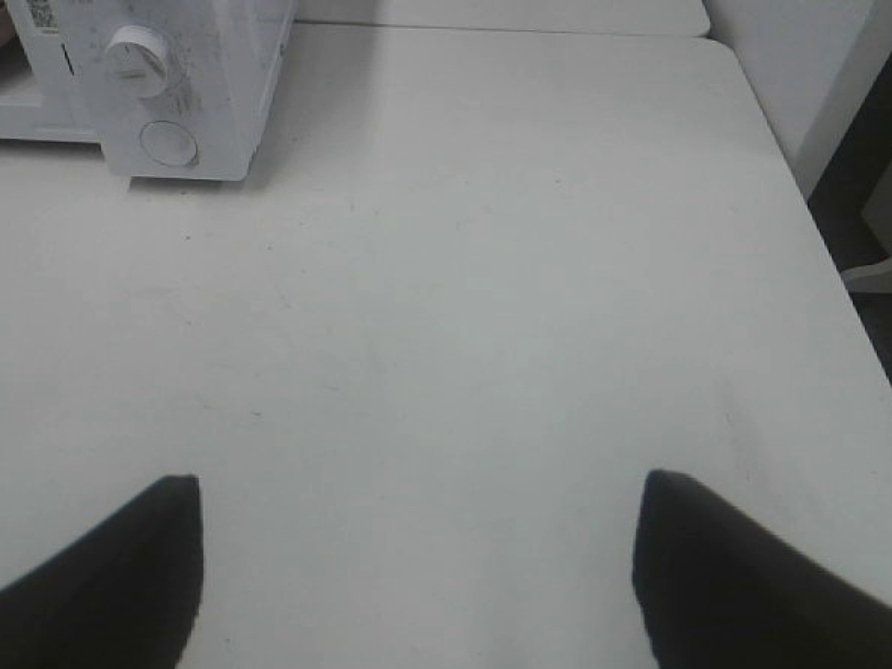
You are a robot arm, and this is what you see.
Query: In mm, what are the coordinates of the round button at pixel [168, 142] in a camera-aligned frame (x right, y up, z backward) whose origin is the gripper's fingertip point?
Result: (-165, 155, -375)
